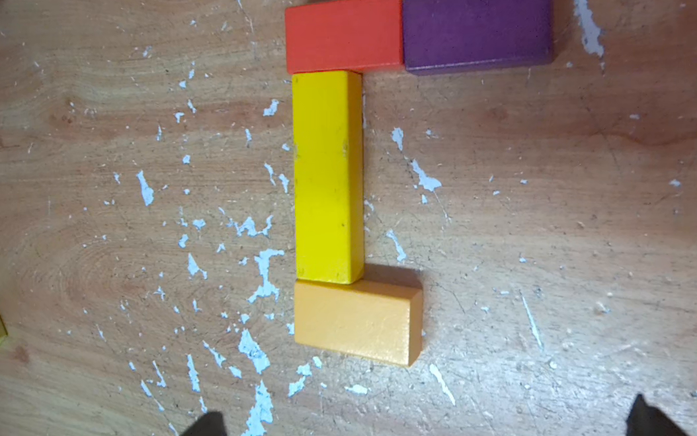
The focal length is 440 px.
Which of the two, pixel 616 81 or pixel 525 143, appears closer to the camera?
pixel 616 81

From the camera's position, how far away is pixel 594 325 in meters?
0.17

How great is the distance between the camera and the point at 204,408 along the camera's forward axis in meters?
0.29

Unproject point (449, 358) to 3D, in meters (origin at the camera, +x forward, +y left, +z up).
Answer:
(0.203, -0.047, -0.059)

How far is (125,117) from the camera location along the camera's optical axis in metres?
0.29

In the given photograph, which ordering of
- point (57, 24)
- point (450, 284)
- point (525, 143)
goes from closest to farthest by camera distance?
point (525, 143), point (450, 284), point (57, 24)

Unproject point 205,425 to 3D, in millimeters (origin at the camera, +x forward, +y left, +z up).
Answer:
(98, 27, -38)

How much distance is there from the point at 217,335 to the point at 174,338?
0.110 ft

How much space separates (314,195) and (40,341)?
0.26m

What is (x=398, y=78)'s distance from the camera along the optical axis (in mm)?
199

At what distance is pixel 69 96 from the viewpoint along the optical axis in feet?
1.04

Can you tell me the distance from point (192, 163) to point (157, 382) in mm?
129

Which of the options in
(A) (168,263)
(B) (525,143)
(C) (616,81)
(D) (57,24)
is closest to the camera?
(C) (616,81)

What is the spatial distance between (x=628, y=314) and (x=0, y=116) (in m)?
0.41

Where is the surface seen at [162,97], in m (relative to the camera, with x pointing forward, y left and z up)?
(0.275, 0.103, 0.066)

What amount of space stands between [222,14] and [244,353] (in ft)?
0.56

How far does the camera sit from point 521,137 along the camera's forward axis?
174 millimetres

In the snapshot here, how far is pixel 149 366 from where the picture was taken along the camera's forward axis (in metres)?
0.31

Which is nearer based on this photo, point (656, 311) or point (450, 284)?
point (656, 311)

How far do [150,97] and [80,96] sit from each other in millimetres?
61

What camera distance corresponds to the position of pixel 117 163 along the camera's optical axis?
0.984 ft

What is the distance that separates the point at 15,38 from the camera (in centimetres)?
33.8
